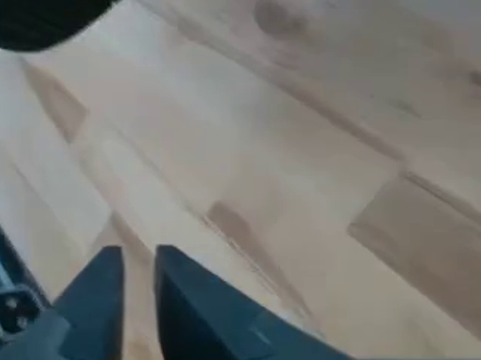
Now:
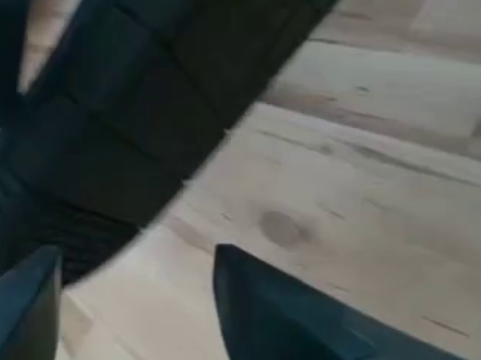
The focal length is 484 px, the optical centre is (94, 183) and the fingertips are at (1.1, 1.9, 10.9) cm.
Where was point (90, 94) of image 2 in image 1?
out of view
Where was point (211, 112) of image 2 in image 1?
out of view
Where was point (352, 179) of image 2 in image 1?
out of view
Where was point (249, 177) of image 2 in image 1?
out of view
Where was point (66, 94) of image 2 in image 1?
out of view
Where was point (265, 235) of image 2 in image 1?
[257, 24]
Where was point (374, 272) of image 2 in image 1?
[355, 61]
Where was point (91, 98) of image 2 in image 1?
out of view
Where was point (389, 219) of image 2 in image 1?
[382, 10]
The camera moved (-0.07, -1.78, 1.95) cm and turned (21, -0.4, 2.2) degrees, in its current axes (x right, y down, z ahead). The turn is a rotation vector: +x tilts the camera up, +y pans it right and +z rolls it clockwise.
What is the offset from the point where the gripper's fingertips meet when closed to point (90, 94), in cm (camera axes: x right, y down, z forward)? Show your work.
Match in image 1: out of view, so can't triangulate
Depth by eye ≈ 13.9 cm
Right of the camera = (x − centre x) × depth ÷ focal length = (90 − 94) × 13.9 ÷ 484 = -0.1 cm
Down from the camera = (y − centre y) × depth ÷ focal length = (94 − 183) × 13.9 ÷ 484 = -2.6 cm
From the fingertips = (right, down, depth) − fingertips = (-0.1, -2.6, 13.9) − (1.1, 1.9, 10.9) = (-1.2, -4.5, 3.0) cm
Between the fingers? no
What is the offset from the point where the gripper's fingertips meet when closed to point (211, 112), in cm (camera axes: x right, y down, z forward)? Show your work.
Match in image 1: out of view, so can't triangulate
Depth by eye ≈ 15.5 cm
Right of the camera = (x − centre x) × depth ÷ focal length = (211 − 94) × 15.5 ÷ 484 = 3.7 cm
Down from the camera = (y − centre y) × depth ÷ focal length = (112 − 183) × 15.5 ÷ 484 = -2.3 cm
From the fingertips = (right, down, depth) − fingertips = (3.7, -2.3, 15.5) − (1.1, 1.9, 10.9) = (2.6, -4.2, 4.6) cm
Between the fingers? no
